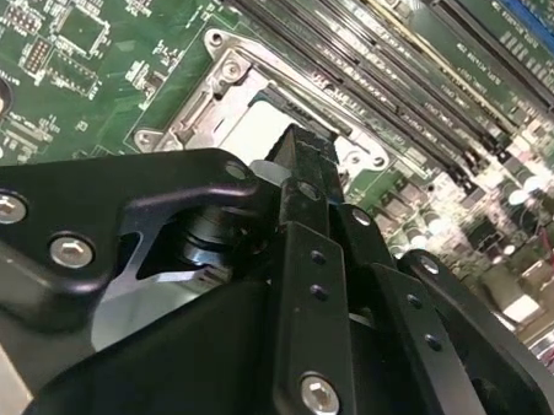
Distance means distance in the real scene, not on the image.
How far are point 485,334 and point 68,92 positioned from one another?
18.7 centimetres

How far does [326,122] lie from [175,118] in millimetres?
68

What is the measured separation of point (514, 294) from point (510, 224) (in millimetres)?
36

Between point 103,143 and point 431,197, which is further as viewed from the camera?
point 431,197

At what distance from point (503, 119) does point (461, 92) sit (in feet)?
0.075

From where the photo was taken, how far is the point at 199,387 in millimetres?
67

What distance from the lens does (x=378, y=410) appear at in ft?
0.253

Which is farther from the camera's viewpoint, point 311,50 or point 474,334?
point 311,50

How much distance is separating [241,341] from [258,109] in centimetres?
14.6

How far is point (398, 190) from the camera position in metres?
0.239

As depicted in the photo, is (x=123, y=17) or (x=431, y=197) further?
(x=431, y=197)

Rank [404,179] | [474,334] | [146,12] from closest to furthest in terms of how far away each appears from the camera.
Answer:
1. [474,334]
2. [146,12]
3. [404,179]

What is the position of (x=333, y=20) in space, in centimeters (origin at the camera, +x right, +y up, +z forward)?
(2.3, 7.7, 19.6)

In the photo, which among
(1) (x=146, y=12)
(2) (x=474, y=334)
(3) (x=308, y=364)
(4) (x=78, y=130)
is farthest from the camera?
(4) (x=78, y=130)

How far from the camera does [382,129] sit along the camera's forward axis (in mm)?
225

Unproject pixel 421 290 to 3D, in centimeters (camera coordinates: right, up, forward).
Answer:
(3.0, -1.7, 10.3)

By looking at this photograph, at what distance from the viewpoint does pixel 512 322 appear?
10.14 inches

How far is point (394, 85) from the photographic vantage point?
214 mm

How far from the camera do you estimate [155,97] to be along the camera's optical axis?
21.2 centimetres

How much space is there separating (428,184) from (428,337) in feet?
0.544

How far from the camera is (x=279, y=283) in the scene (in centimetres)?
8.6

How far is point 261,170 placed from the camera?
13.5 centimetres

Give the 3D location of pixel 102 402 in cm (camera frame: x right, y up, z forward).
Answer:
(-2.1, -2.3, 5.9)
